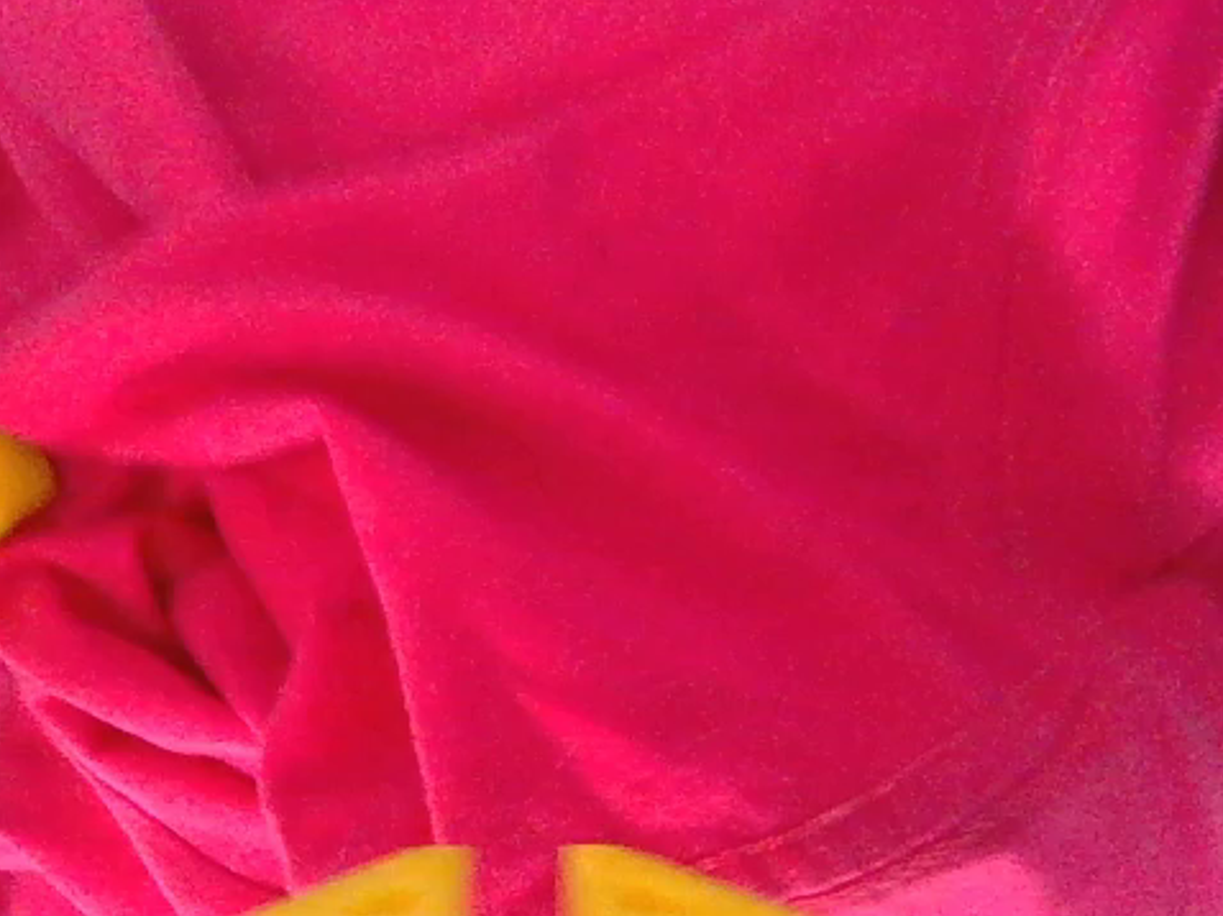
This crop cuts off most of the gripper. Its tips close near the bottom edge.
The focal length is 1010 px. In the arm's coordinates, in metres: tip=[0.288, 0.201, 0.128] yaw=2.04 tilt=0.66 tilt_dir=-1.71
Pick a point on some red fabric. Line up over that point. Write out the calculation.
Red fabric: at (725, 420)
Spot straight below the gripper: (683, 771)
Gap right in the picture ≈ -0.012 m, after correcting for the viewing angle (in raw pixels, the point is right of the landing spot)
Gap up in the picture ≈ 0.043 m
Picture right, in the arm's axes = (cos(yaw), sin(yaw)) = (cos(2.04), sin(2.04)) = (-0.452, 0.892)
Picture up, in the arm's axes = (-sin(yaw), cos(yaw)) = (-0.892, -0.452)
Move = gap right * picture right + gap up * picture up = -0.012 * (-0.452, 0.892) + 0.043 * (-0.892, -0.452) = (-0.033, -0.030) m
Goal = tip + move = (0.288, 0.201) + (-0.033, -0.030) = (0.255, 0.171) m
Distance to move = sqrt((-0.033)^2 + (-0.030)^2) = 0.045 m
Lined up before moving (within 0.02 m)? 0.045 >= 0.02, so no
